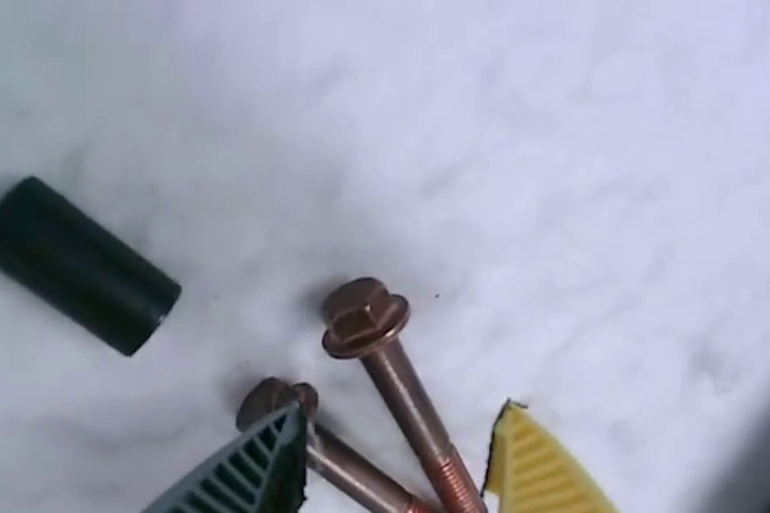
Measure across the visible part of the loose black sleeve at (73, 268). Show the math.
Physical size ≈ 1.7 cm
Endpoints: (49, 304), (102, 228)
Size in pixels = √((102 - 49)² + (304 - 228)²) = 93 px
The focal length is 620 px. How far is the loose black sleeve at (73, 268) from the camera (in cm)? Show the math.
Distance from the camera = focal length × physical size / size in pixels = 620 × 1.7 / 93 = 11.3 cm
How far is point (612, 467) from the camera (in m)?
0.159
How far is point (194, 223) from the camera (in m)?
0.122
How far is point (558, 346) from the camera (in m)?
0.145
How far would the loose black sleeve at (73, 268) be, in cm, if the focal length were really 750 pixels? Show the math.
Distance from the camera = focal length × physical size / size in pixels = 750 × 1.7 / 93 = 13.7 cm
